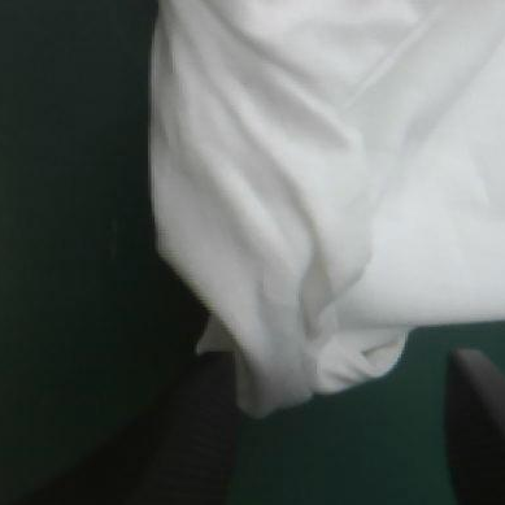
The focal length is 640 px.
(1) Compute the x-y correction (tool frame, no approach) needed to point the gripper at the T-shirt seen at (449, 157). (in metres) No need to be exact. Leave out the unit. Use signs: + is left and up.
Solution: (-0.03, 0.03)
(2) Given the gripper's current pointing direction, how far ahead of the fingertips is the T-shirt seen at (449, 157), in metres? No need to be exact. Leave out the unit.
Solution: 0.05
